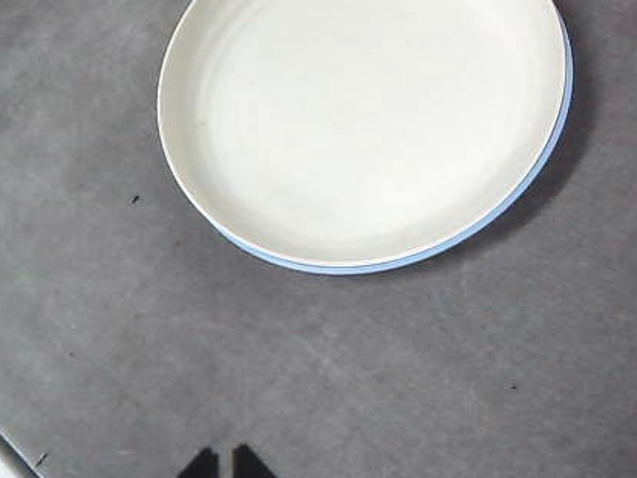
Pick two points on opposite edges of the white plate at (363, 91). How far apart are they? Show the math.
True size ≈ 20.8 cm
Opposite edges: (156, 107), (570, 107)
Size in the image = 570 − 156 = 414 px
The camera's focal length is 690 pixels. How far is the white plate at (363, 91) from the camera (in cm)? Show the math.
Depth = focal length × true size ÷ size in the image = 690 × 20.8 ÷ 414 = 34.7 cm
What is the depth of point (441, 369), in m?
0.32
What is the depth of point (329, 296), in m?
0.35
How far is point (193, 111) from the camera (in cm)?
39.7
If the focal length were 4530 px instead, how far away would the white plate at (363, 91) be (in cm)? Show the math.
Depth = focal length × true size ÷ size in the image = 4530 × 20.8 ÷ 414 = 227.6 cm
